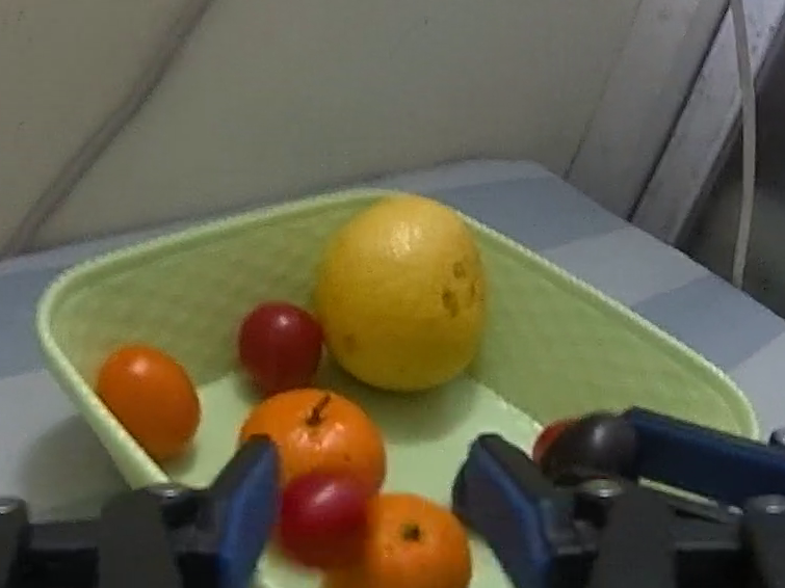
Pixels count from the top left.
After a horizontal flip of the picture, would the yellow lemon sit further to the right or left than the red fruit at pixel <283, 340>?
(A) right
(B) left

B

Stitching this image onto the left end of a panorama, would the green basket at pixel <560, 349> sit nearer the stitch line than the far edge?
(A) yes
(B) no

A

For the red fruit at pixel <283, 340> to have a larger x coordinate than the yellow lemon, which way must the x-axis increase across the image: left or right?
(A) left
(B) right

A

If the arm reached for the image centre instead of the green basket at pixel <560, 349>, which way would it be off from the green basket at pixel <560, 349>, right or left?
(A) right
(B) left

B

